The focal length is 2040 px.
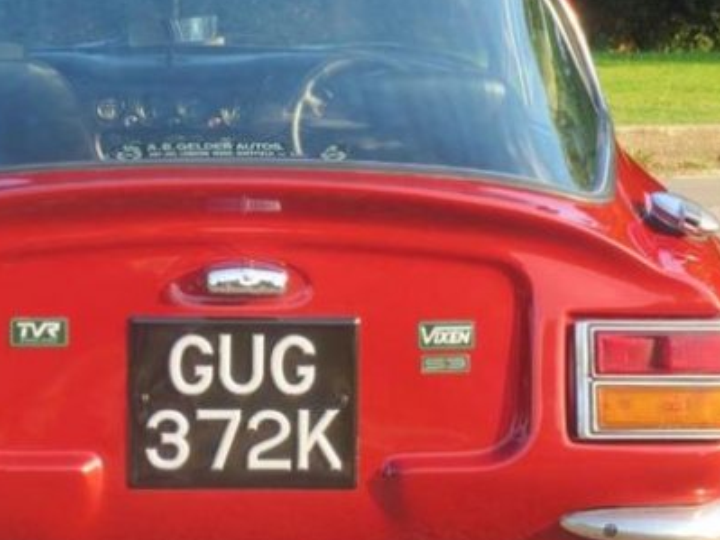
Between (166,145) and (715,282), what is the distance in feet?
3.39

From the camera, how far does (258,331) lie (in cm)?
345

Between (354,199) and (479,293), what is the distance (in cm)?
27

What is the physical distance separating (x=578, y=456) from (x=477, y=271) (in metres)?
0.36

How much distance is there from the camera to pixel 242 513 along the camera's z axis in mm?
3471

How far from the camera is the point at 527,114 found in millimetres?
4057

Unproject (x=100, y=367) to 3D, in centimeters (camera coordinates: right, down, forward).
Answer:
(-44, 17, 345)

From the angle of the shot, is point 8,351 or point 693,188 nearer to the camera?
point 8,351

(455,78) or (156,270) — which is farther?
(455,78)

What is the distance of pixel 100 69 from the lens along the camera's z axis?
4.12 metres

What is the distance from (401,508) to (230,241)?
0.54 m

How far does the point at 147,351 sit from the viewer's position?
3.45 m

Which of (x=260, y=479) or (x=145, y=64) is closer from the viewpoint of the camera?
(x=260, y=479)

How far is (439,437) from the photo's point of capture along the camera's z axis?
351 centimetres

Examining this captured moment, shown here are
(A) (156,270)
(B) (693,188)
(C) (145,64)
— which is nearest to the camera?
(A) (156,270)

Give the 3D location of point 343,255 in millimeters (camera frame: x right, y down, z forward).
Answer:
(-28, -25, 3478)

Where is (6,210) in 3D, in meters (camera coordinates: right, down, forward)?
(-0.60, -0.10, 3.43)

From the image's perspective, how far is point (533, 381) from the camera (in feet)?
11.5

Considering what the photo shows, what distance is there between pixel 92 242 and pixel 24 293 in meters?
0.15

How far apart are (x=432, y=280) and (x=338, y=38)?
925mm

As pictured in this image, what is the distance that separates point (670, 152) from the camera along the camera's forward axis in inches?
508

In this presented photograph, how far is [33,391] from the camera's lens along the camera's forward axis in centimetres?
345

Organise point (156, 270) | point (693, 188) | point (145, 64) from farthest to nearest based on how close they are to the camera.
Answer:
point (693, 188), point (145, 64), point (156, 270)
